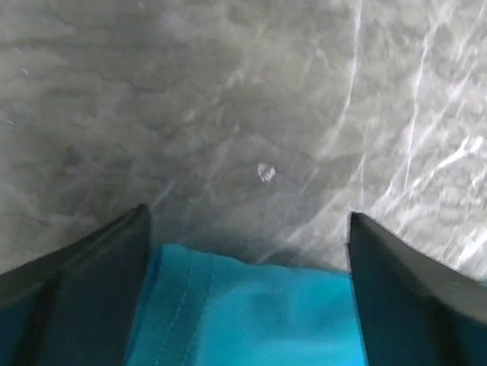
1. Would you say the teal cloth near [247, 351] is less than 10 cm from the gripper's fingertips? Return a boolean.
true
